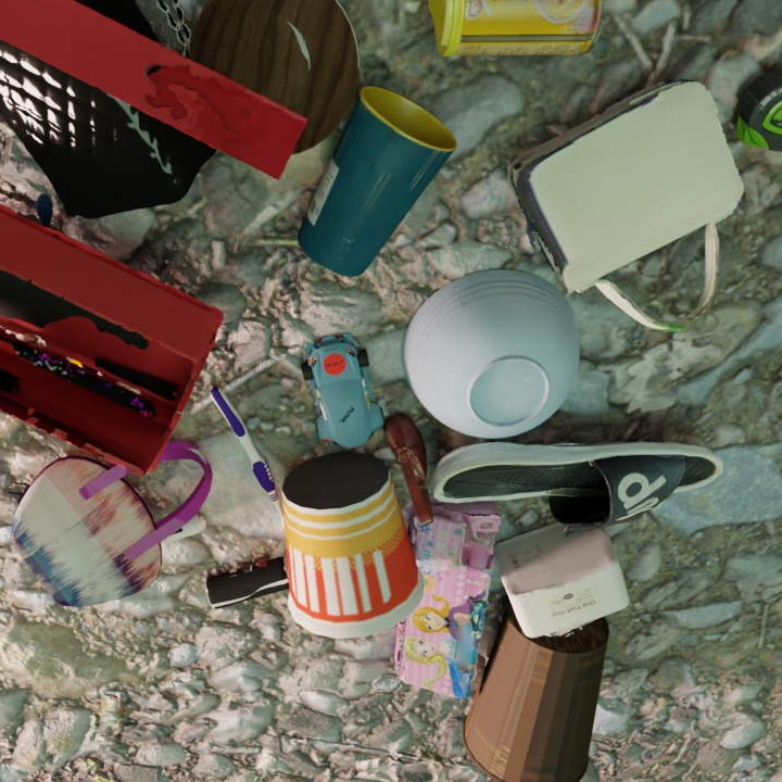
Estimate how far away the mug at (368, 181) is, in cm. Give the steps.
Edge pixels: (416, 103), (332, 271)
Physical size across the line of sight ≈ 13.7 cm
Apparent size = √((416 - 332)² + (271 - 103)²) = 188 px
Focal length ≈ 1000 px
Distance from the camera = focal length × physical size / apparent size = 1000 × 13.7 / 188 = 72.9 cm
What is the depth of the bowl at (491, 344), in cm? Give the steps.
Edge pixels: (402, 354), (579, 354)
Physical size across the line of sight ≈ 14.6 cm
Apparent size = 579 - 402 = 177 px
Distance from the camera = focal length × physical size / apparent size = 1000 × 14.6 / 177 = 82.5 cm
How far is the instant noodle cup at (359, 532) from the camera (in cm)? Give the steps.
Edge pixels: (350, 451), (350, 638)
Physical size across the line of sight ≈ 16.5 cm
Apparent size = 638 - 451 = 187 px
Distance from the camera = focal length × physical size / apparent size = 1000 × 16.5 / 187 = 88.2 cm
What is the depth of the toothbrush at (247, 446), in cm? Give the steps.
Edge pixels: (213, 387), (281, 512)
Physical size across the line of sight ≈ 12.7 cm
Apparent size = √((281 - 213)² + (512 - 387)²) = 142 px
Distance from the camera = focal length × physical size / apparent size = 1000 × 12.7 / 142 = 89.4 cm
